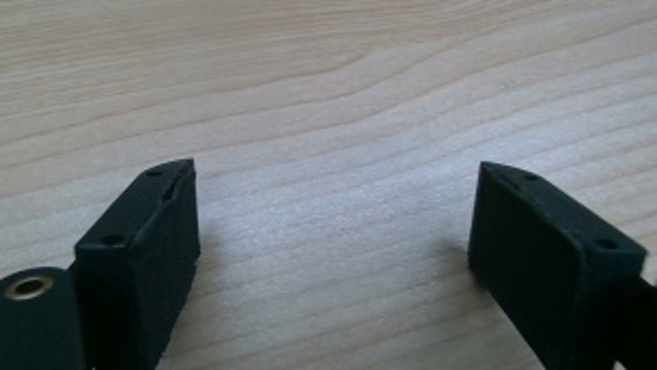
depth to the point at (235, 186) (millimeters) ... 115
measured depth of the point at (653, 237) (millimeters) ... 116
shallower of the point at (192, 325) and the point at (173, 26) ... point at (192, 325)
